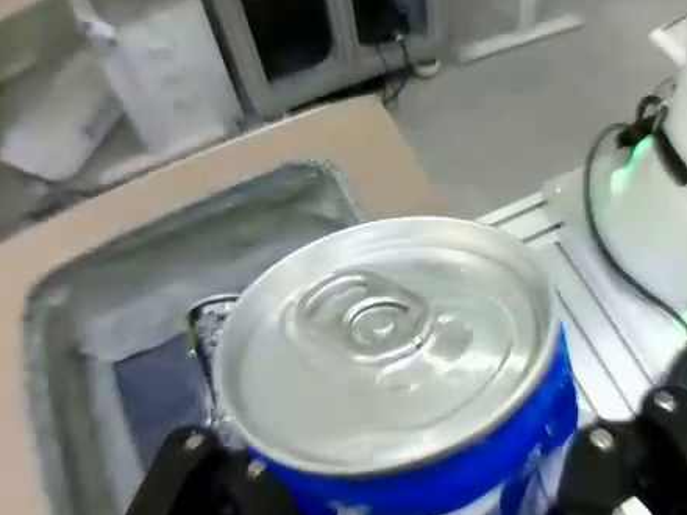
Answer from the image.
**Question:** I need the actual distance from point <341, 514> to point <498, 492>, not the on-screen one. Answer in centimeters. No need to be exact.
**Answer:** 3 cm

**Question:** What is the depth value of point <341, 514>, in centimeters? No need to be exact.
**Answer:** 10 cm

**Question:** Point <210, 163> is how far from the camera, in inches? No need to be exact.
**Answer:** 18 in

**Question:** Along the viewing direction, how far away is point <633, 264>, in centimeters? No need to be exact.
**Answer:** 46 cm

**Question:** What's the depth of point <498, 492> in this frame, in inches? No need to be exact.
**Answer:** 4 in

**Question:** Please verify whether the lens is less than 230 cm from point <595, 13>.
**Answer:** yes

